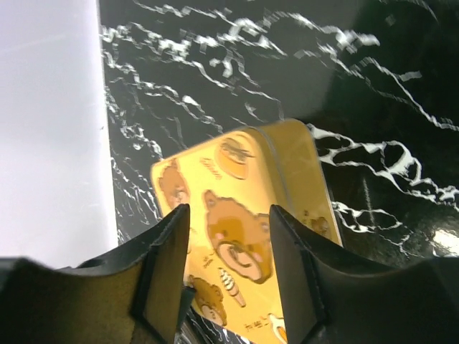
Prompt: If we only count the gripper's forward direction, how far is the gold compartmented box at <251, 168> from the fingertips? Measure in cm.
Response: That'd be 4.4 cm.

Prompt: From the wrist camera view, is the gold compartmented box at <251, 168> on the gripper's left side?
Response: no

